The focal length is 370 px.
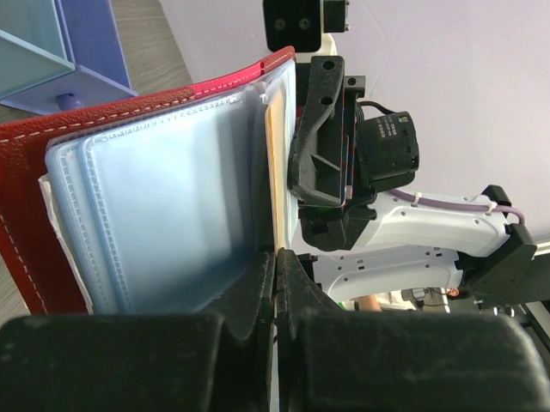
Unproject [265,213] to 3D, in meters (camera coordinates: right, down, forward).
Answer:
(-0.003, 0.003, 0.132)

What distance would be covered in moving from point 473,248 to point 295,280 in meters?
0.41

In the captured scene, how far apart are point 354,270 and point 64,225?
45.5cm

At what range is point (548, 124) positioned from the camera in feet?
2.31

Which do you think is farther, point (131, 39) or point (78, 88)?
point (131, 39)

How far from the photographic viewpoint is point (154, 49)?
1.860 feet

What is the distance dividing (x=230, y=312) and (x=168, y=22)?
0.69 meters

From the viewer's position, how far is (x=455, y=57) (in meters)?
0.66

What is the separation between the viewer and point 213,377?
0.111 ft

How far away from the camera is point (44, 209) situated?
9.4cm

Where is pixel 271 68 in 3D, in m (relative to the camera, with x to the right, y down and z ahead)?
(-0.002, -0.056, 0.150)

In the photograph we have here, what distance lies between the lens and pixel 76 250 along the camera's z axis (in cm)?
9.1

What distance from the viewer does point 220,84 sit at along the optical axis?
0.12m

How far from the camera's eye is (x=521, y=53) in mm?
649

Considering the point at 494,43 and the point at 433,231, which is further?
the point at 494,43

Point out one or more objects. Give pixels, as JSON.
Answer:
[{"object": "credit cards", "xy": [272, 164]}]

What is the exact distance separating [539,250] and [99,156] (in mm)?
970

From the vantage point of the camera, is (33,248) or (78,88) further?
(78,88)
